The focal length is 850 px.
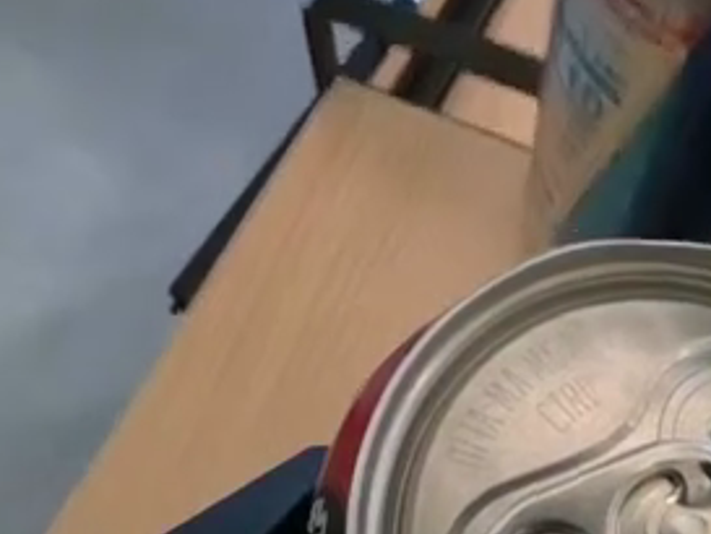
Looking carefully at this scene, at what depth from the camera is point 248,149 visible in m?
1.45

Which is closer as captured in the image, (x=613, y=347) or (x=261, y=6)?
(x=613, y=347)

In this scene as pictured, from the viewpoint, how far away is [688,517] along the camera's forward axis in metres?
0.07

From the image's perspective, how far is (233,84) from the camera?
1515 mm

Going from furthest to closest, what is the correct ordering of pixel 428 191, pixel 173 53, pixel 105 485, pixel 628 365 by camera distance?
pixel 173 53
pixel 428 191
pixel 105 485
pixel 628 365

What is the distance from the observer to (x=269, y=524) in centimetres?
8.2

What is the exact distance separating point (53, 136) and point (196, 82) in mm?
245

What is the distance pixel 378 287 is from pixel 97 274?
1206 millimetres

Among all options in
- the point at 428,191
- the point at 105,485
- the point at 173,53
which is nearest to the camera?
the point at 105,485

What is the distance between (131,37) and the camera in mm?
1585

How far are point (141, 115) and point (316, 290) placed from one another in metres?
1.35

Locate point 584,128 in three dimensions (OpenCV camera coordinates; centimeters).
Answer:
(3.0, -1.8, 10.7)

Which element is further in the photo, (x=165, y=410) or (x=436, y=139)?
(x=436, y=139)

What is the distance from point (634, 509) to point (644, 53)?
48 mm

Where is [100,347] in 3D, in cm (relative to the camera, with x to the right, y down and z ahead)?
(-36.1, 12.0, 129.4)

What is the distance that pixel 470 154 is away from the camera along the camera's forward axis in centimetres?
22.9

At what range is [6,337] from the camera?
132.0cm

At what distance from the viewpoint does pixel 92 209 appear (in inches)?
55.74

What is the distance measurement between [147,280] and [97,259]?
8.7 centimetres

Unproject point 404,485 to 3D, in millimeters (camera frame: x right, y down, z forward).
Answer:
(5, 20, 75)

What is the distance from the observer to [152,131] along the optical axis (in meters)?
1.48

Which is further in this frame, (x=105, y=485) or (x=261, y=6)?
(x=261, y=6)

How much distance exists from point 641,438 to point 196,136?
4.723 ft
